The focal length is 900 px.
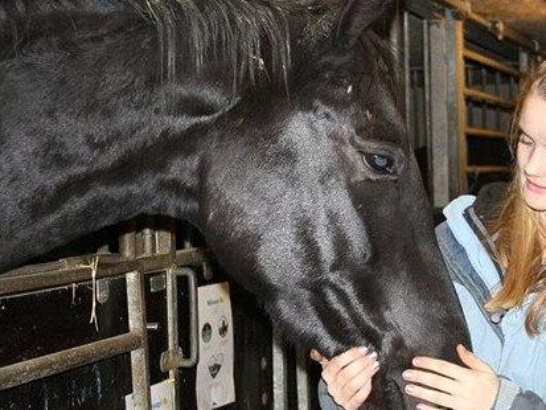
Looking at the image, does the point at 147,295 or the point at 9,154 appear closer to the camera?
the point at 9,154

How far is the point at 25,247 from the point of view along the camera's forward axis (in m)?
1.73

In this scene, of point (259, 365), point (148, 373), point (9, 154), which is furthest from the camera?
point (259, 365)

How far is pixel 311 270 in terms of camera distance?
1.83m

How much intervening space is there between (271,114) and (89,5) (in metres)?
0.41

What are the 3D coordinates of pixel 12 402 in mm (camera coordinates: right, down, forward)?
(-572, 434, 2024)

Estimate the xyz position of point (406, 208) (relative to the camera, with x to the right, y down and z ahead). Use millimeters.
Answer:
(277, 7, 1846)

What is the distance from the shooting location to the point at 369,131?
5.97 feet

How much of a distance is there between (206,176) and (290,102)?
225 millimetres

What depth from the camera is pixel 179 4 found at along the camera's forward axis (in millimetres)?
1778

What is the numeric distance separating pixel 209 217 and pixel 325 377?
15.8 inches

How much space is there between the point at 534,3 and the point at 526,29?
1067 mm

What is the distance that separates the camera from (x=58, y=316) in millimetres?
2155

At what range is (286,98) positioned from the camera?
1.80 m

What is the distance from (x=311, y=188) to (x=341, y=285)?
0.21 meters

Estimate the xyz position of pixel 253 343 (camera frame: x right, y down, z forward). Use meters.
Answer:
(-0.07, 0.48, 3.14)

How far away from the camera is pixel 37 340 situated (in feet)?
6.84

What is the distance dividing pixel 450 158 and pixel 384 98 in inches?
112

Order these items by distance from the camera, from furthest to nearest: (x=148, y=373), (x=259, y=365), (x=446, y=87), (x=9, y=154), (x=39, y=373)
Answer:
(x=446, y=87) > (x=259, y=365) > (x=148, y=373) > (x=39, y=373) > (x=9, y=154)

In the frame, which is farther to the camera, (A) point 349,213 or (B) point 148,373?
(B) point 148,373

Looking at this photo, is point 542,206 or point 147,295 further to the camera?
point 147,295

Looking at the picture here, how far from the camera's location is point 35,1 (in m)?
1.71

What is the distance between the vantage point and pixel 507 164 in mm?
6691
